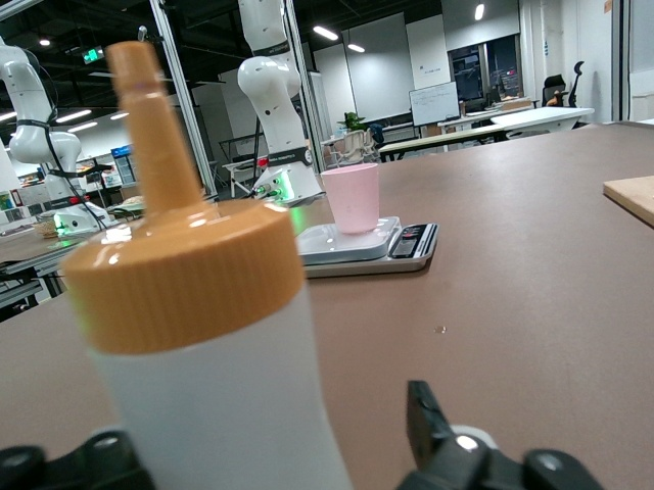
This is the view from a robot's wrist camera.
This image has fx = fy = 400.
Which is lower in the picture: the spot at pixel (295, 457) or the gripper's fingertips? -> The spot at pixel (295, 457).
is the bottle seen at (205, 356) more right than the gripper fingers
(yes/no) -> No.
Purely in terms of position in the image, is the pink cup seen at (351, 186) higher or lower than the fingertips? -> Higher.
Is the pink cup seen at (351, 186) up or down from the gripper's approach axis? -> Up.
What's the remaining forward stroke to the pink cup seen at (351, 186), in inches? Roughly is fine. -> Roughly 14 in.
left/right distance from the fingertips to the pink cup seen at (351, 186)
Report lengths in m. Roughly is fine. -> 0.04 m to the right.
